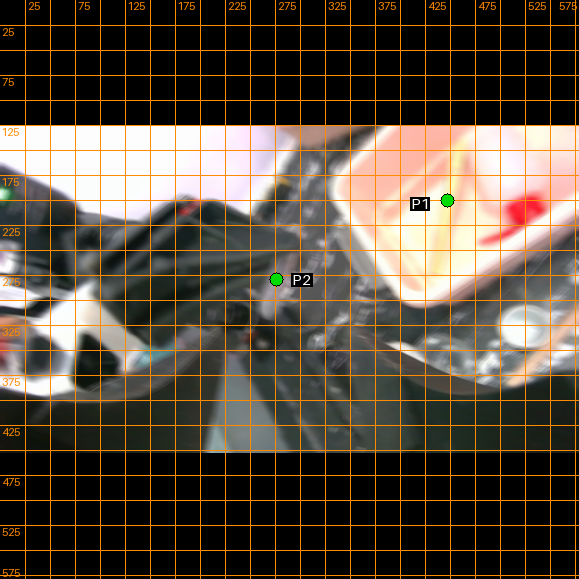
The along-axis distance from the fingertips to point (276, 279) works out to 4.7 centimetres.
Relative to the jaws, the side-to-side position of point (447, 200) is 22.5 centimetres to the right.
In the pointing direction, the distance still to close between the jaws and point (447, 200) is 26.5 centimetres.
